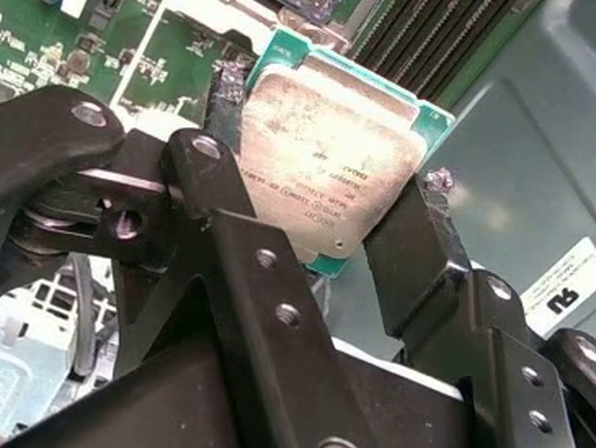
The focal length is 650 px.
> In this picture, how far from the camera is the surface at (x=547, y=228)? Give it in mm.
191 millimeters
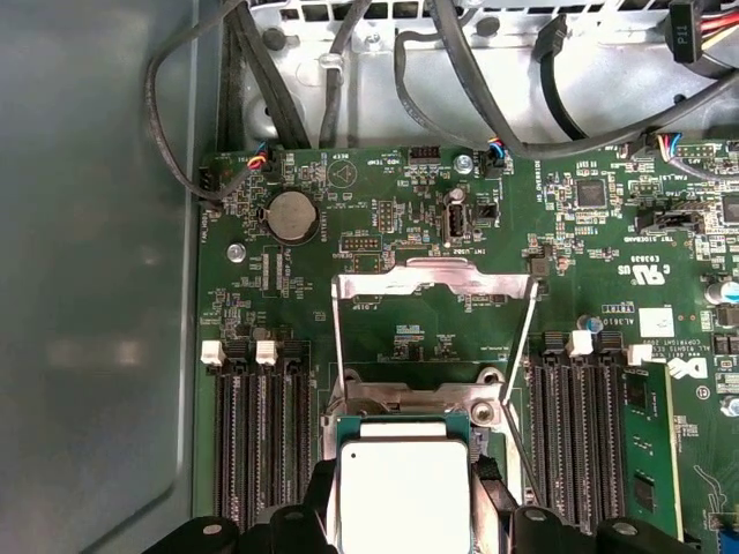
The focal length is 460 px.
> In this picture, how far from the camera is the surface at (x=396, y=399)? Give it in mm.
175 millimeters
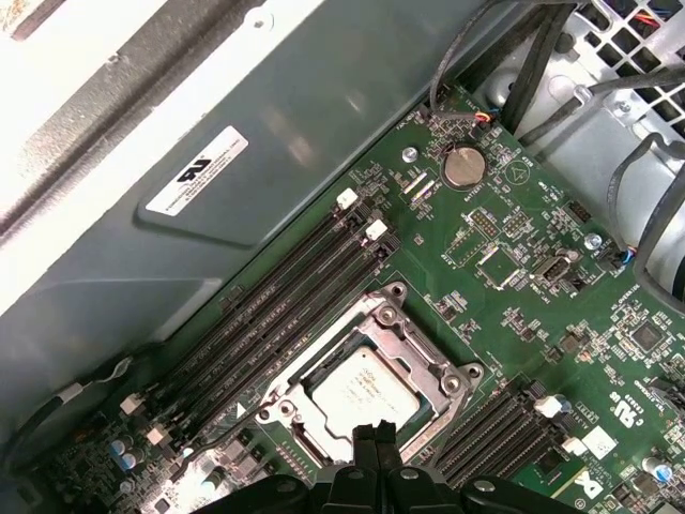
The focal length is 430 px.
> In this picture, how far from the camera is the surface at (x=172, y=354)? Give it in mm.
223 millimeters
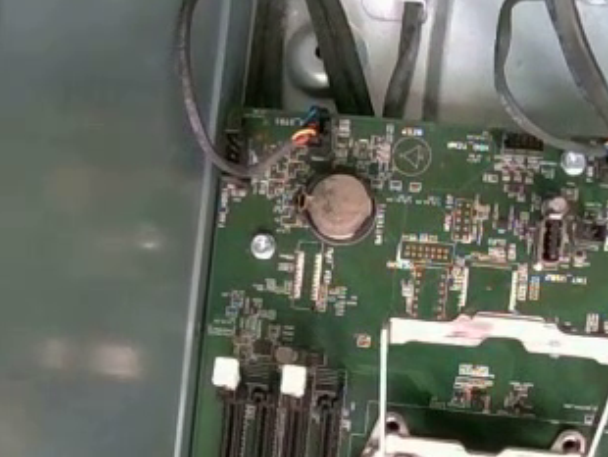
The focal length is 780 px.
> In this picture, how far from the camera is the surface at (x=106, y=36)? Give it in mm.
182 millimeters
